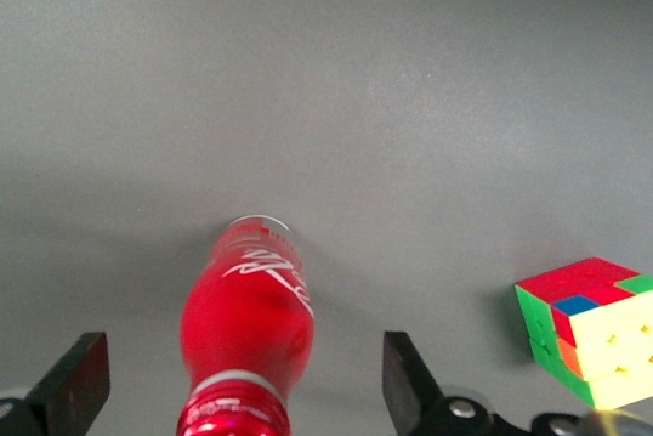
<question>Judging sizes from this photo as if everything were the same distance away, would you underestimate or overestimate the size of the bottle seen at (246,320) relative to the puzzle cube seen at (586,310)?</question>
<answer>overestimate</answer>
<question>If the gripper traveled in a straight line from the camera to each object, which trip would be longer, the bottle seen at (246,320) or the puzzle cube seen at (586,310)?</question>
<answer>the puzzle cube</answer>
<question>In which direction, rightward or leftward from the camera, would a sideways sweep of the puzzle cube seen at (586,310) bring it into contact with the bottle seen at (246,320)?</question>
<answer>leftward</answer>
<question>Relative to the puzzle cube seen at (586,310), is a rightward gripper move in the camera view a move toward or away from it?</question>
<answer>toward</answer>
